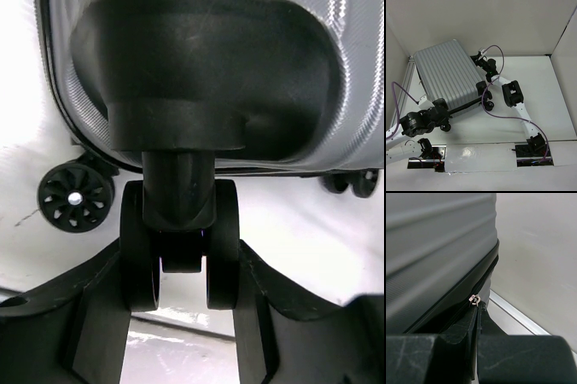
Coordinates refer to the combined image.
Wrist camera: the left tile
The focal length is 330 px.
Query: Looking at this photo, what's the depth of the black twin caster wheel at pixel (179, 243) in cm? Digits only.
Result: 12.2
